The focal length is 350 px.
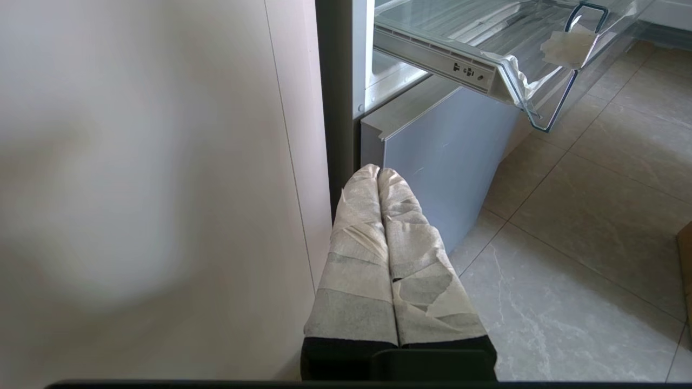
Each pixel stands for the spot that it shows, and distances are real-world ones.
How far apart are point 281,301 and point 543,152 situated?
1458 mm

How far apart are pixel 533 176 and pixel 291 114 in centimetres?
140.0

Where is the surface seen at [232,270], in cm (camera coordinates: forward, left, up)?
(53.9, 16.7, -11.3)

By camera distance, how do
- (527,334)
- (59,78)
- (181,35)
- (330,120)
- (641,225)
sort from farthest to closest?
(641,225)
(527,334)
(330,120)
(181,35)
(59,78)

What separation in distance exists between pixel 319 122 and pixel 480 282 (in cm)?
95.5

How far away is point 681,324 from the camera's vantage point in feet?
3.649

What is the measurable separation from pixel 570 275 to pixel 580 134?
83.5 cm

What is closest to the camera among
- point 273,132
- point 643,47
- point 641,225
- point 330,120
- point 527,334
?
point 273,132

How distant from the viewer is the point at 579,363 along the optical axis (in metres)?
1.043

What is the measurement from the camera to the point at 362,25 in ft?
1.458

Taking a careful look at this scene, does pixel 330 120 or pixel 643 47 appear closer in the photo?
pixel 330 120

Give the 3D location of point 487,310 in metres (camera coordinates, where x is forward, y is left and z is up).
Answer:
(1.145, -0.475, -0.373)

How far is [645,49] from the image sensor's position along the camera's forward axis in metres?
2.206

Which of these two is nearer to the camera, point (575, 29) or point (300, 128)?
point (575, 29)

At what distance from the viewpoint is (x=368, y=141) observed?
1.746 feet

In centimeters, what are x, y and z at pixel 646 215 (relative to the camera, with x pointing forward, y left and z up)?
(139.5, -121.3, -7.7)

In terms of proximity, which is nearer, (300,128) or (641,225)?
(300,128)

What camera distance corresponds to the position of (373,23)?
457mm

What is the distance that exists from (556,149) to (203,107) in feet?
5.622

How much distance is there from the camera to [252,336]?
700 millimetres

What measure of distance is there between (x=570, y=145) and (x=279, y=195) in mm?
1645

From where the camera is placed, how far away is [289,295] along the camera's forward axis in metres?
0.719

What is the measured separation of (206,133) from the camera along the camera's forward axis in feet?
1.255
